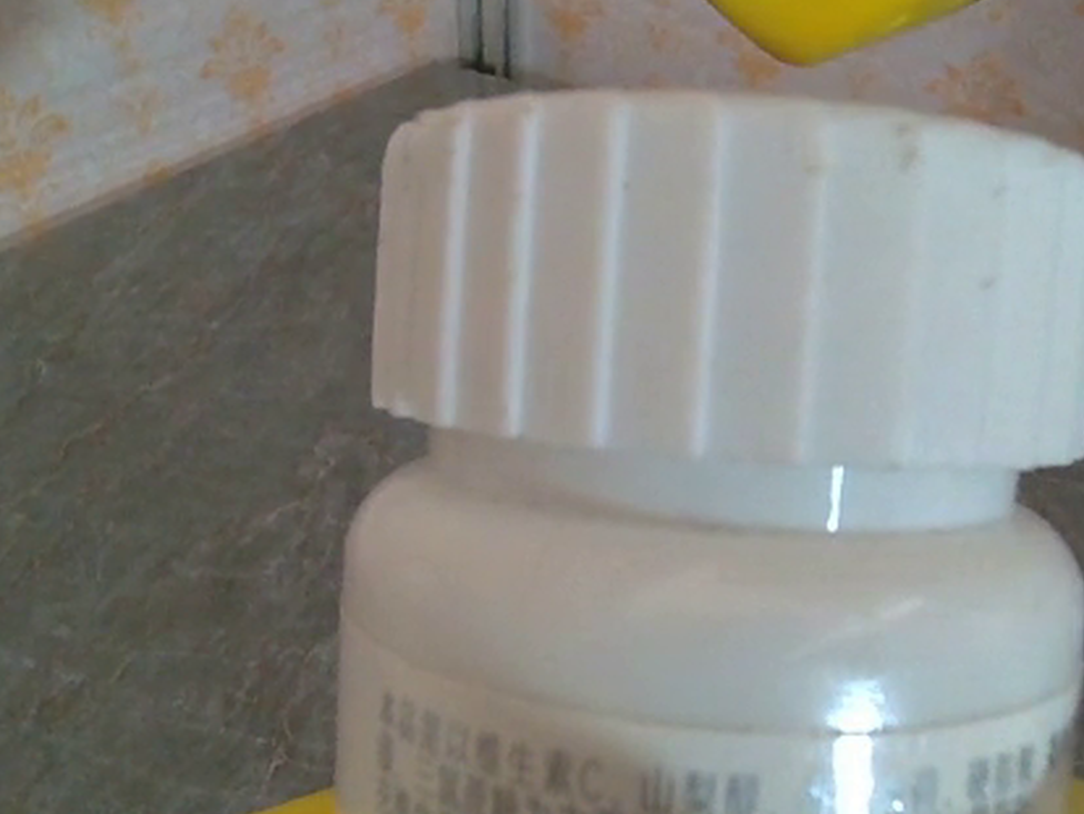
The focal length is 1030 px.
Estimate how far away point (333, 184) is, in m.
0.53
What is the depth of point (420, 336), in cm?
5.0
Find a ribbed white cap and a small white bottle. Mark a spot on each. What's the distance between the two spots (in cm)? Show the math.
Ribbed white cap: at (671, 273), depth ≈ 4.3 cm
Small white bottle: at (713, 660), depth ≈ 4.8 cm
Difference in the image plane ≈ 1.7 cm
Depth difference = 4.8 - 4.3 = 0.5 cm
Straight-line distance = sqrt(difference in the image plane^2 + depth difference^2) = sqrt(1.7^2 + 0.5^2) = 1.8 cm
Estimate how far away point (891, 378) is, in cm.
4.6
